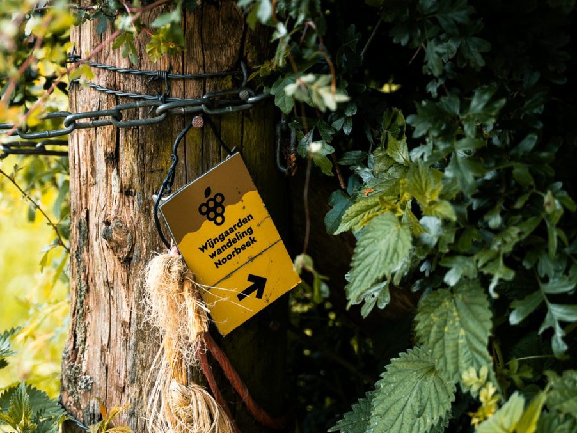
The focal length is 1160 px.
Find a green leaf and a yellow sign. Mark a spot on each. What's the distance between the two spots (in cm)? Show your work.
Green leaf: at (406, 406), depth ≈ 81.5 cm
Yellow sign: at (229, 244), depth ≈ 91.1 cm
Gap across the image ≈ 16.2 cm
Depth gap = 91.1 - 81.5 = 9.6 cm
Straight-line distance = sqrt(gap across the image^2 + depth gap^2) = sqrt(16.2^2 + 9.6^2) = 18.8 cm
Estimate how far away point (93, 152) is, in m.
0.930
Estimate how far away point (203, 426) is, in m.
0.899
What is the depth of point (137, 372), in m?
0.948
